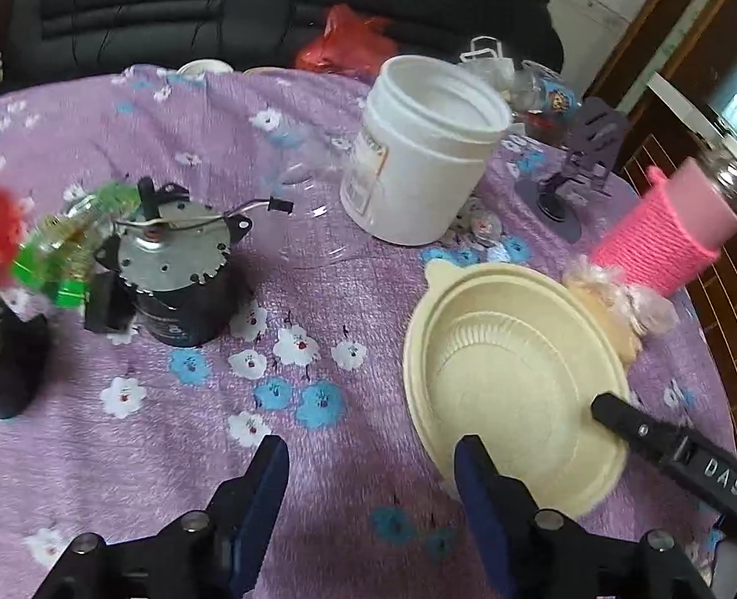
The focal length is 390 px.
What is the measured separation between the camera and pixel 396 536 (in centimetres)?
16.5

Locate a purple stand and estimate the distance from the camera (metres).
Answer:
(579, 169), 0.302 metres

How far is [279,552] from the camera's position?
150 mm

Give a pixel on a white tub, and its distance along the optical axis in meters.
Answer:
[426,150], 0.197 meters

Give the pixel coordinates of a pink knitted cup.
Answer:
[668, 226]

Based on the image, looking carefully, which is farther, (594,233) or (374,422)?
(594,233)

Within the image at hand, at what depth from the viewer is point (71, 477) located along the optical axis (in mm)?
138

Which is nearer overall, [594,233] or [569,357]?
[569,357]

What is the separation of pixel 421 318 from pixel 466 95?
5.57 inches

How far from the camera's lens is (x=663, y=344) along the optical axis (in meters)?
0.290

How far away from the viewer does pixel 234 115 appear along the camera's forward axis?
0.962ft

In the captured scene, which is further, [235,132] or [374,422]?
[235,132]

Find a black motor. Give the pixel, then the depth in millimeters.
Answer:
[178, 271], 161 millimeters

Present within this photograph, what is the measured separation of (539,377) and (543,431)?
36 millimetres

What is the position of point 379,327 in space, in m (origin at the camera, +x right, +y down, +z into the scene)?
(0.007, 0.016, 0.227)

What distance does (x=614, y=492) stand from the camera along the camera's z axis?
20.5cm

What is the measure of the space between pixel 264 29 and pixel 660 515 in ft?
4.067

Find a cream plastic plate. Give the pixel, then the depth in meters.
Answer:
(509, 373), 0.229 meters

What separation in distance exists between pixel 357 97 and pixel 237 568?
37.5 cm

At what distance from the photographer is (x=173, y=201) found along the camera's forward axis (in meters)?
0.175

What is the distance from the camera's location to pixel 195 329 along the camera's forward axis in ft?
0.603

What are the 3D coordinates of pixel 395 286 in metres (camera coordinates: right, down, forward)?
(0.017, -0.008, 0.248)
